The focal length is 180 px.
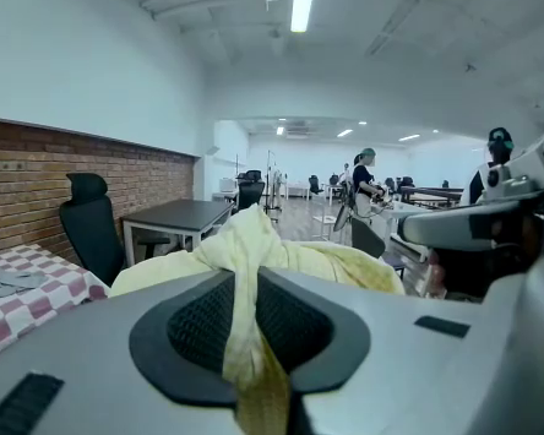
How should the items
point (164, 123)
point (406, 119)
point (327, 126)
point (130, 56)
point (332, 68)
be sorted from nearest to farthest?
point (130, 56)
point (164, 123)
point (332, 68)
point (406, 119)
point (327, 126)

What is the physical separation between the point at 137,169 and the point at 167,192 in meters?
0.61

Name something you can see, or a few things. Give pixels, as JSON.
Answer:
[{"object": "cloth", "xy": [249, 346]}]

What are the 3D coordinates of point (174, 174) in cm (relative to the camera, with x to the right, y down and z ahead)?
(-127.2, -53.7, 215.6)

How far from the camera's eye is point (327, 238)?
3.24 m

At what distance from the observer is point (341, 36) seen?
6.339 ft

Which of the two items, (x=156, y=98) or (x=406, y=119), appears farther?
(x=406, y=119)

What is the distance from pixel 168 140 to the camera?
5.549 feet

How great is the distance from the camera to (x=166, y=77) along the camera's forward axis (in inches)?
54.01

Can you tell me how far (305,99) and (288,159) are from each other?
9.065ft

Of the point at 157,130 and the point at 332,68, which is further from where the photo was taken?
the point at 332,68

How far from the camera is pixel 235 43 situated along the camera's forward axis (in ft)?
6.68

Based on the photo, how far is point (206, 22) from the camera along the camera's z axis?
1.35 metres

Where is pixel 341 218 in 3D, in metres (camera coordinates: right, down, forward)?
(0.968, 0.034, 2.588)

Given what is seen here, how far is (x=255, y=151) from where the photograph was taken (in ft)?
17.19

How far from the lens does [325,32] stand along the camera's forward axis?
6.152 feet

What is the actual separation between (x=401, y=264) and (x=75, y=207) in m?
2.36

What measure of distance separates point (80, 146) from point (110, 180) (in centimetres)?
39.1
